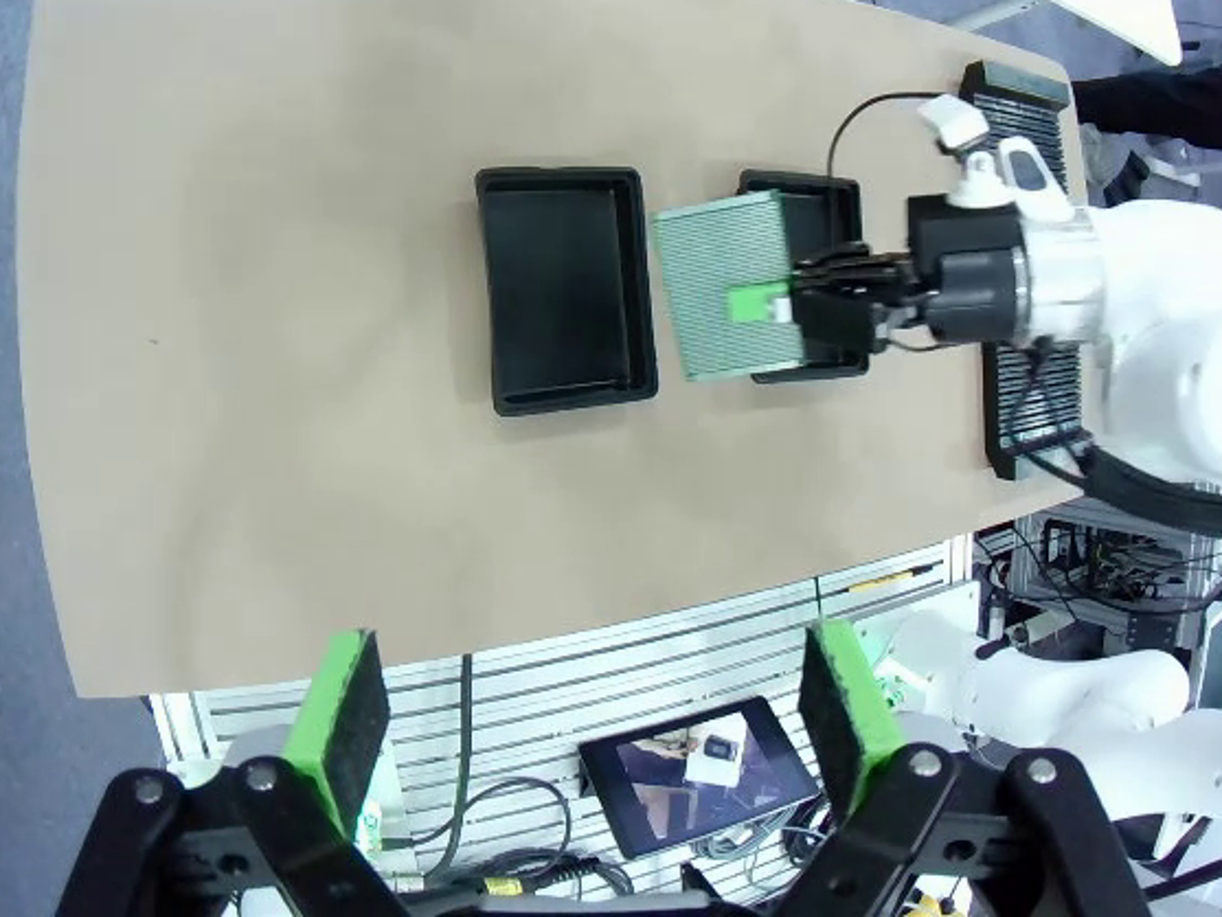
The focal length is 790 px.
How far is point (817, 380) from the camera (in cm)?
70.3
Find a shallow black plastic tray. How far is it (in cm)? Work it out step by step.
Location: (560, 227)
Endpoints: (491, 293), (648, 281)
Size in the image = sqrt((648 - 491)^2 + (293 - 281)^2) = 157 px
Physical size: about 12.8 cm
Depth = focal length * physical size / size in the image = 790 * 12.8 / 157 = 64.4 cm
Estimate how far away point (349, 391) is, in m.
0.58
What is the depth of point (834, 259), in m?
0.48
